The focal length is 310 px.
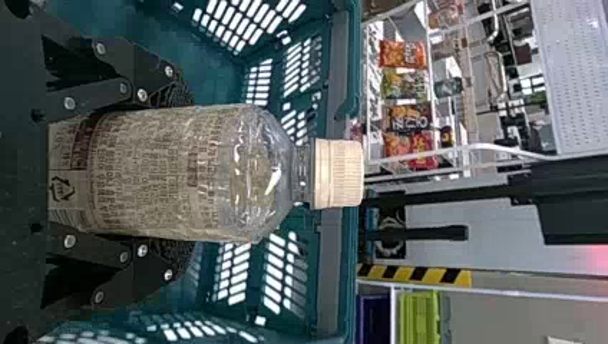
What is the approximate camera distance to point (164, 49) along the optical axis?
0.456 metres

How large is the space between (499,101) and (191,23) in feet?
20.985

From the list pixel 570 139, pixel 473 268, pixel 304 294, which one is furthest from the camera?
pixel 473 268

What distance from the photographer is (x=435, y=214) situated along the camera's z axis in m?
1.988

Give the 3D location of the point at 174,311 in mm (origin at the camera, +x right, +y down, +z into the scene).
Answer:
(-180, 190, 415)

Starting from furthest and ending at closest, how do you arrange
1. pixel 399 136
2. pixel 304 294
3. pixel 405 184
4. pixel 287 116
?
pixel 405 184 > pixel 399 136 > pixel 287 116 > pixel 304 294

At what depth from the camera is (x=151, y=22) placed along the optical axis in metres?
0.446

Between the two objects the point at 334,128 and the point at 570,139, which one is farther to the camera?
the point at 570,139

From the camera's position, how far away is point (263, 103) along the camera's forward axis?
494mm

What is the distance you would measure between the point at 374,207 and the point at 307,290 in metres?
1.087

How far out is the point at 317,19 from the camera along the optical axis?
45.4cm

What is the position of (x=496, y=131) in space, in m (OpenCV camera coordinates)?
(3.412, -0.717, 5.608)

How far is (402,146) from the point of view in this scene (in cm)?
139.3

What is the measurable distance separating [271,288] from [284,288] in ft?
0.065

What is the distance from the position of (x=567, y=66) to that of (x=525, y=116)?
201.23 inches

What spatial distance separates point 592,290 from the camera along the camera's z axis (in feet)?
4.732

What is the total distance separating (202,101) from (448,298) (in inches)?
69.71

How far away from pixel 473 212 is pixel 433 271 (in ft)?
1.396

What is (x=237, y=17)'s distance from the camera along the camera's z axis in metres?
0.478

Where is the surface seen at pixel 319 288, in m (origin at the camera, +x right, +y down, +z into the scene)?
(0.011, 0.127, 0.335)

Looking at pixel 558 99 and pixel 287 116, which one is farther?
pixel 558 99

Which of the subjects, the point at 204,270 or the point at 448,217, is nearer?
the point at 204,270

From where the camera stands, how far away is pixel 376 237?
1.660m
